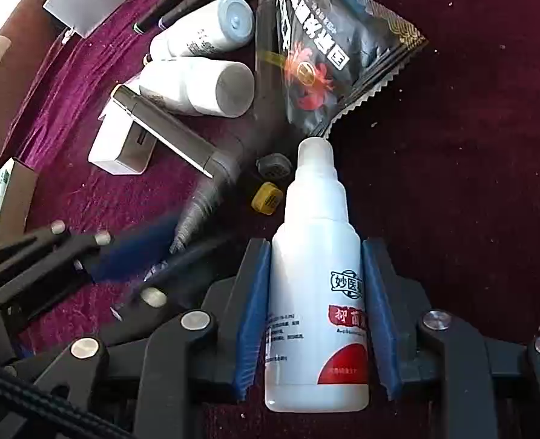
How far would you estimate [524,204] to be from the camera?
95 mm

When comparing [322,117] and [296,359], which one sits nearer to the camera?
[296,359]

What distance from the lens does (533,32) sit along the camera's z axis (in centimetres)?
10.4

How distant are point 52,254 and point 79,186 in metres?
0.171

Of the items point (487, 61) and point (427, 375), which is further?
point (487, 61)

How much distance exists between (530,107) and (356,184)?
0.070 metres

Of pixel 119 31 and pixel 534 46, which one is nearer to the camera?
pixel 534 46

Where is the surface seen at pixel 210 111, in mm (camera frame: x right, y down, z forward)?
(-31, -53, 180)

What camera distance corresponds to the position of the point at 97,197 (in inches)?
10.15

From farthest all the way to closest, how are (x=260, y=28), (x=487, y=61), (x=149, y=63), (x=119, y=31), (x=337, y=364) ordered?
(x=119, y=31)
(x=149, y=63)
(x=260, y=28)
(x=487, y=61)
(x=337, y=364)

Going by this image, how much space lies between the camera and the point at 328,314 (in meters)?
0.098

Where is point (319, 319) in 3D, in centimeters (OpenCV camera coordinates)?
(1.3, 2.7, 9.7)

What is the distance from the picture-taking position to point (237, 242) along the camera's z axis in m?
0.155

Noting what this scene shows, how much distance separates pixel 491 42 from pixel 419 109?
4.3 centimetres

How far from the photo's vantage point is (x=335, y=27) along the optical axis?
0.388 ft

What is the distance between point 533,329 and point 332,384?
0.059 metres

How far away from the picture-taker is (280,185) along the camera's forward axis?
152 mm

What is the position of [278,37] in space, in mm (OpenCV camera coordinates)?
(3, -81, 153)

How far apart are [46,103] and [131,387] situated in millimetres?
556

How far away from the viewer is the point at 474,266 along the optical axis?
0.100 metres

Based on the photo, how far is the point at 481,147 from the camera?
0.109 meters

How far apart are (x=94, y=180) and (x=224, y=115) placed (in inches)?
5.97

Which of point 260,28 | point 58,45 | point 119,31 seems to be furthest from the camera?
point 58,45
